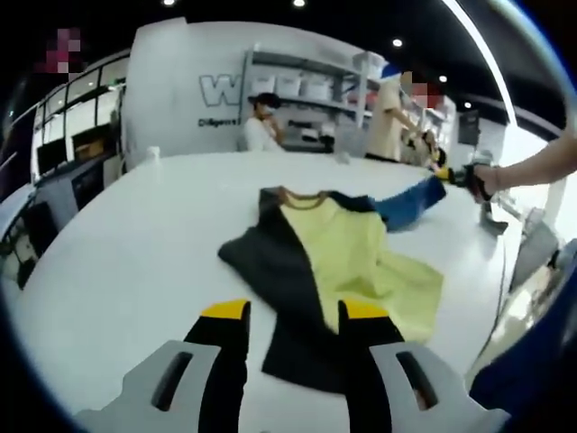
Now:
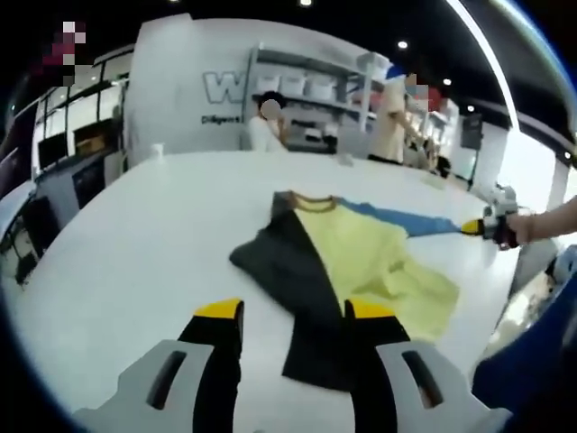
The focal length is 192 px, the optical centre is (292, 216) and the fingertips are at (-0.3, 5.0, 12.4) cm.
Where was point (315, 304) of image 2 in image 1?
[299, 301]
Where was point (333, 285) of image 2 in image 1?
[316, 281]
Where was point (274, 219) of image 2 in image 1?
[262, 217]
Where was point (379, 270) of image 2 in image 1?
[365, 266]
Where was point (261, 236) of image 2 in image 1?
[249, 233]
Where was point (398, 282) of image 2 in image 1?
[385, 278]
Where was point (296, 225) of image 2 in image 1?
[282, 222]
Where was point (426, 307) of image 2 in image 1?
[413, 302]
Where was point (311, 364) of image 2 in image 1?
[300, 363]
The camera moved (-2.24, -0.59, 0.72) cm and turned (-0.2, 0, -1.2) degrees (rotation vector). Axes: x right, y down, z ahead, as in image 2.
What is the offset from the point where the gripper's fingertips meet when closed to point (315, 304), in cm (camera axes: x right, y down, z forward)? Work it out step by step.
Match in image 1: (299, 301)
Lens distortion: too large to triangulate
Estimated depth ≈ 19.7 cm
Right of the camera ≈ 2.6 cm
Down from the camera ≈ 9.8 cm
From the fingertips = (right, down, depth) - fingertips = (2.6, 9.8, 19.7) - (-0.3, 5.0, 12.4) = (2.9, 4.8, 7.3) cm
Would closing now pinch that exact spot? no
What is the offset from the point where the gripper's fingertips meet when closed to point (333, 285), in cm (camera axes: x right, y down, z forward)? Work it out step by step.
Match in image 1: (316, 281)
Lens distortion: too large to triangulate
Estimated depth ≈ 24.1 cm
Right of the camera ≈ 5.4 cm
Down from the camera ≈ 9.2 cm
From the fingertips = (right, down, depth) - fingertips = (5.4, 9.2, 24.1) - (-0.3, 5.0, 12.4) = (5.7, 4.2, 11.7) cm
Would closing now pinch that exact spot? no
